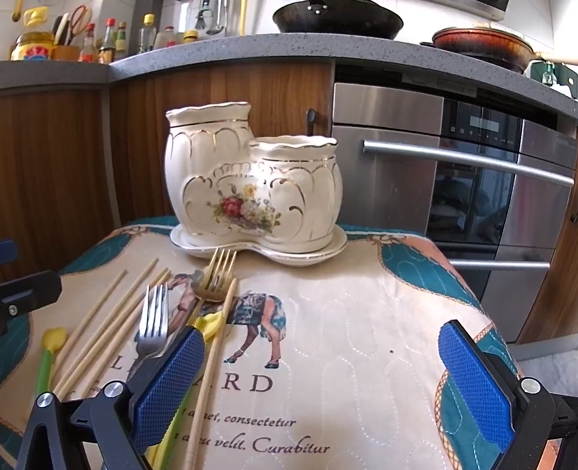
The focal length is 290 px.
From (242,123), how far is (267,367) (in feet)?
0.664

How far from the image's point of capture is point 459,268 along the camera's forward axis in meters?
0.499

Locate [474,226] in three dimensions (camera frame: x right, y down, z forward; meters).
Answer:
(0.377, -0.021, 0.505)

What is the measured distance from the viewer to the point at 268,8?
83.0cm

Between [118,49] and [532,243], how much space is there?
4.301 ft

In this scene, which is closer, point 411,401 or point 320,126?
point 411,401

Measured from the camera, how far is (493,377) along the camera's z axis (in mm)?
62

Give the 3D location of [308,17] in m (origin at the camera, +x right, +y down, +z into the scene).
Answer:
(0.028, -0.517, 0.544)

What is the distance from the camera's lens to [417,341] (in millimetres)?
173

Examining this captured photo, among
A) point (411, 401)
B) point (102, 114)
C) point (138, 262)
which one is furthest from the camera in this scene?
point (102, 114)

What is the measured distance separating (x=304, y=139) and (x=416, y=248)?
0.171 m

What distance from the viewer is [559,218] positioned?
1.494 ft

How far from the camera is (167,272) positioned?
10.35 inches

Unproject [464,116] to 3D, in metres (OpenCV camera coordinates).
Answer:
(0.313, -0.223, 0.427)

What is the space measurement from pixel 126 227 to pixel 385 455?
387mm

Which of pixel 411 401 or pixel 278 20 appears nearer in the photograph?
pixel 411 401

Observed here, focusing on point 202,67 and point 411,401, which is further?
point 202,67

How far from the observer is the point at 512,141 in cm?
42.4

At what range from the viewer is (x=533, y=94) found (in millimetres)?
355

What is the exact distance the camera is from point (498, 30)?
0.453 metres

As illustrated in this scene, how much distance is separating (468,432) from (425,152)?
42.4 cm

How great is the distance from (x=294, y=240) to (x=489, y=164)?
15.93 inches

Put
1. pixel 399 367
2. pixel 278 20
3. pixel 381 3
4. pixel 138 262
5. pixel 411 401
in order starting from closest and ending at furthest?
pixel 411 401 → pixel 399 367 → pixel 138 262 → pixel 278 20 → pixel 381 3
